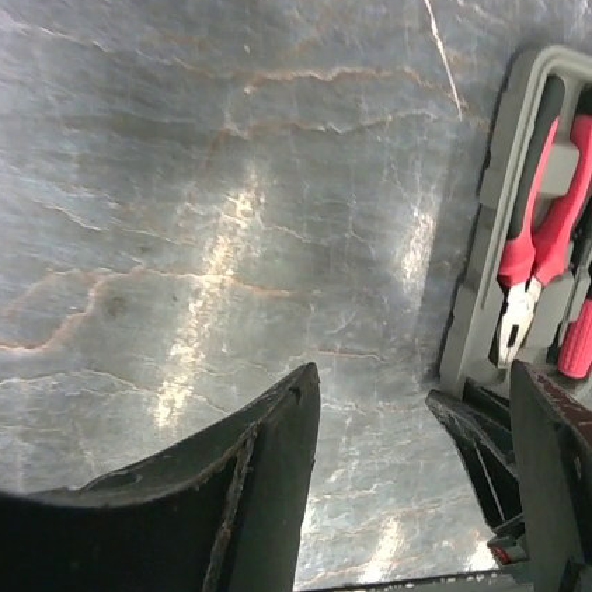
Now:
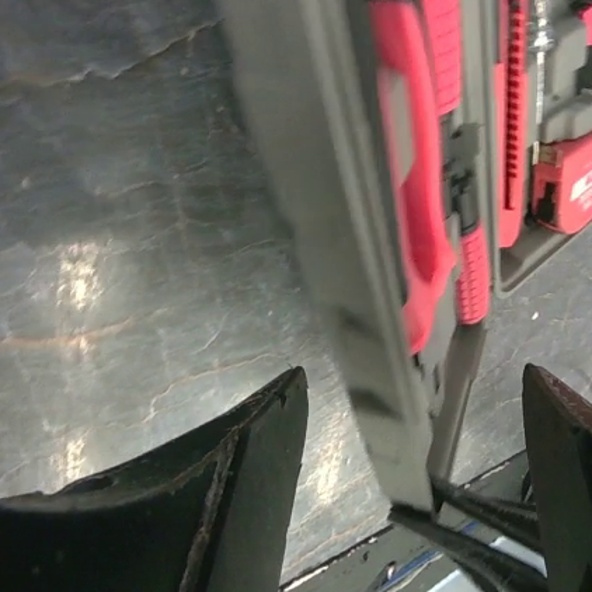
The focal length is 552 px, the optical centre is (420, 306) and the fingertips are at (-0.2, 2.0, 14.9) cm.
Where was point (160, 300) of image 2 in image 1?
[319, 284]
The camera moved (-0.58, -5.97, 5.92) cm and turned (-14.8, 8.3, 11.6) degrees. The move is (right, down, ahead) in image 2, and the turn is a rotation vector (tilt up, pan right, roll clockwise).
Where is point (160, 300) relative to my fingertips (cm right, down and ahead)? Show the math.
Match in image 1: (319, 284)
Lens distortion: small
Corrected for the turn = (319, 284) rotated by (14.8, -8.3, -11.6) degrees = (210, 165)
Disparity in y = 165 − 300 = -135 px
Pixels from centre = 165 − 306 = -141 px
Depth = (focal length × move down − pixels from centre × move ahead) / disparity = (552 × (-5.97) − (-141) × 5.92) / (-135) = (-3295.44 − (-834.72)) / (-135) = -2460.72 / (-135) = 18.2 cm
Right of the camera = (x − centre x) × depth / focal length = (160 − 420) × 18.2 / 552 = -8.6 cm
Down from the camera = (y − centre y) × depth / focal length = (300 − 306) × 18.2 / 552 = -0.2 cm
From the fingertips = (right, down, depth) − fingertips = (-8.6, -0.2, 18.2) − (-0.2, 2.0, 14.9) = (-8.4, -2.2, 3.3) cm
If I closed now, would that point be between the fingertips? no
